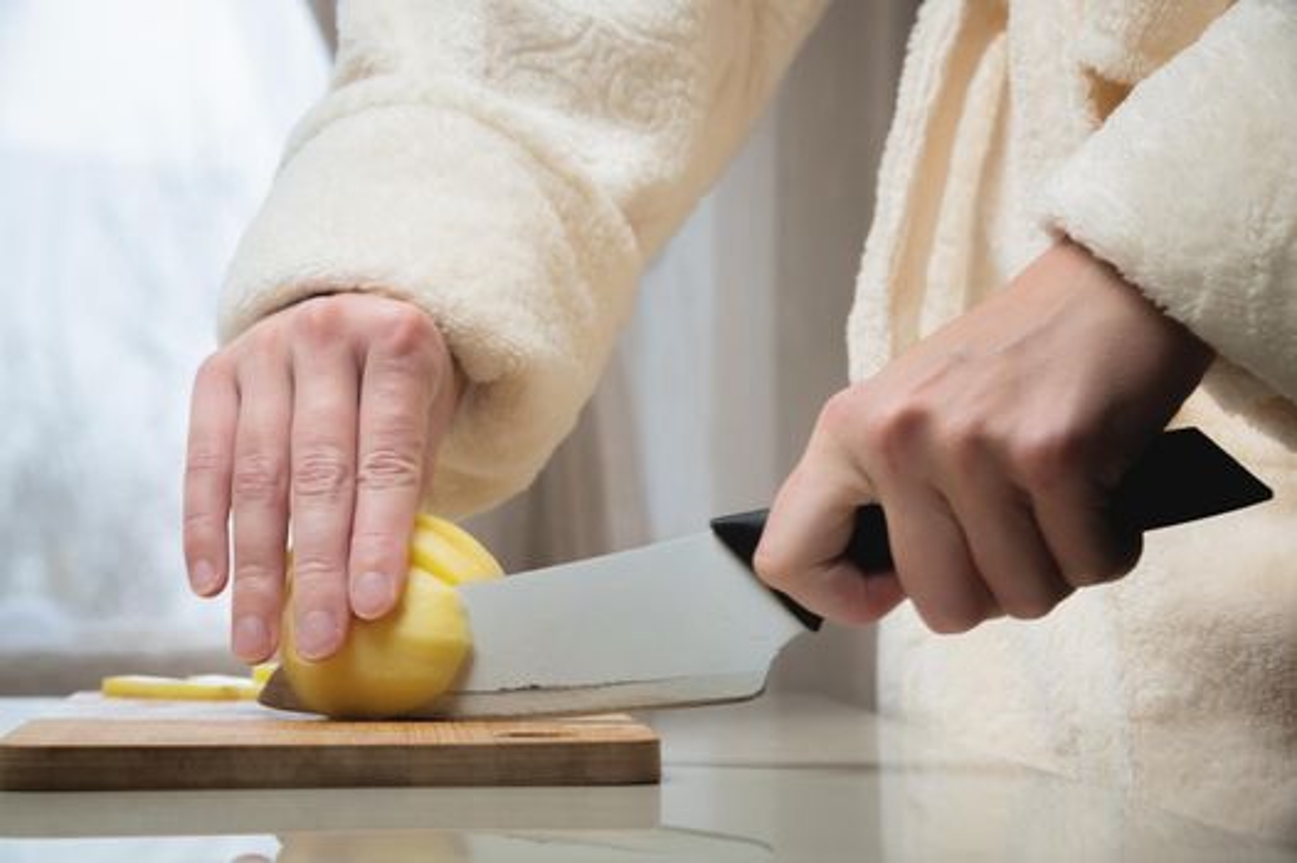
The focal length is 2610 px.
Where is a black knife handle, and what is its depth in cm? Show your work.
Location: (1137, 504)
Endpoints: (738, 553), (1251, 474)
Apparent size = √((1251 − 738)² + (553 − 474)²) = 519 px
True size ≈ 13.0 cm
Distance = focal length × true size / apparent size = 2610 × 13.0 / 519 = 65.4 cm
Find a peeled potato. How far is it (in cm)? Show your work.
Location: (400, 634)
Endpoints: (326, 713), (484, 548)
Apparent size = √((484 − 326)² + (713 − 548)²) = 228 px
True size ≈ 7.1 cm
Distance = focal length × true size / apparent size = 2610 × 7.1 / 228 = 81.3 cm
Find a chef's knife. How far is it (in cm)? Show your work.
Location: (721, 607)
Endpoints: (270, 703), (1261, 482)
Apparent size = √((1261 − 270)² + (703 − 482)²) = 1015 px
True size ≈ 30.3 cm
Distance = focal length × true size / apparent size = 2610 × 30.3 / 1015 = 77.9 cm
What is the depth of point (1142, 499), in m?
0.648
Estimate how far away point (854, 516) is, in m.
0.684
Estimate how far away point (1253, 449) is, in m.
0.789
